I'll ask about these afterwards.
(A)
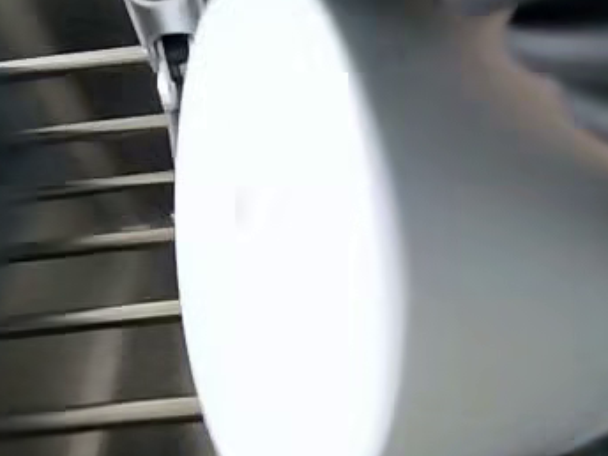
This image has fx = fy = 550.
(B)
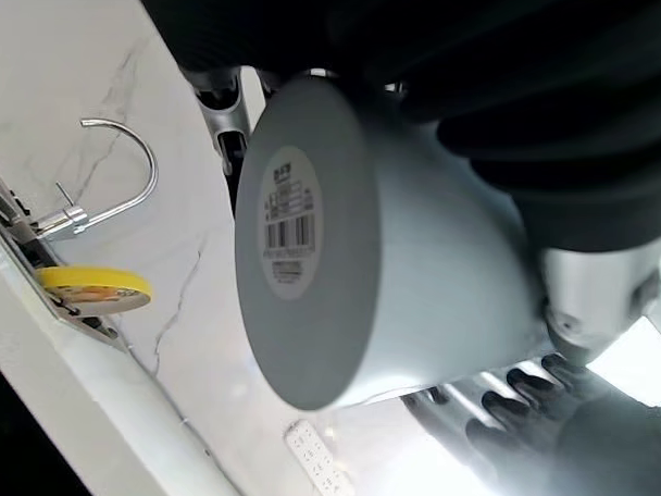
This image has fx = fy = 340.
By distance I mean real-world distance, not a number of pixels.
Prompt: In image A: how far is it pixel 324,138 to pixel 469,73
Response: 21mm

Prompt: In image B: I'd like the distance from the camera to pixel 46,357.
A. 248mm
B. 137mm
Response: A. 248mm

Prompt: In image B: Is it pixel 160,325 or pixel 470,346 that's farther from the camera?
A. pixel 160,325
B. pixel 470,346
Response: A. pixel 160,325

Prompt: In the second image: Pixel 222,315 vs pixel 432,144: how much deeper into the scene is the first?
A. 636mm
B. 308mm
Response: A. 636mm

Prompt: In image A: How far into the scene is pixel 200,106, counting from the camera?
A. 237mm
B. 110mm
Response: B. 110mm

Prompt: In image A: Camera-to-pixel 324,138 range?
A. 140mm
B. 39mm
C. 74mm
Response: C. 74mm

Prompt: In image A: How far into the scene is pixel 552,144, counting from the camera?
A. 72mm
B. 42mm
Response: A. 72mm

